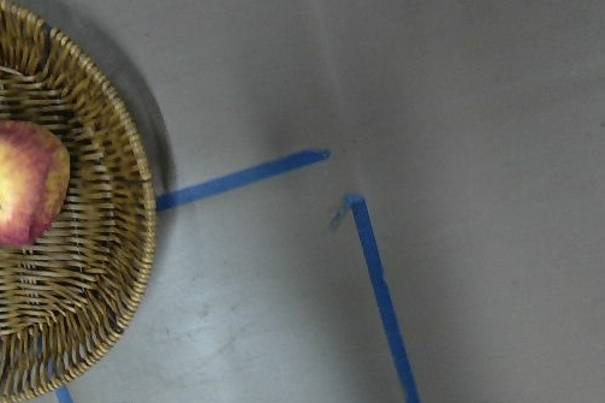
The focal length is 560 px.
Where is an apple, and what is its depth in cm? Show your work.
Pixel: (4, 171)
Endpoints: (3, 122), (3, 244)
Size in pixels = 244 - 122 = 122 px
True size ≈ 6.7 cm
Distance from the camera = focal length × true size / size in pixels = 560 × 6.7 / 122 = 30.8 cm
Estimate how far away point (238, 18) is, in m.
0.341
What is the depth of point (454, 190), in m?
0.360
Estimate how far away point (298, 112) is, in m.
0.352
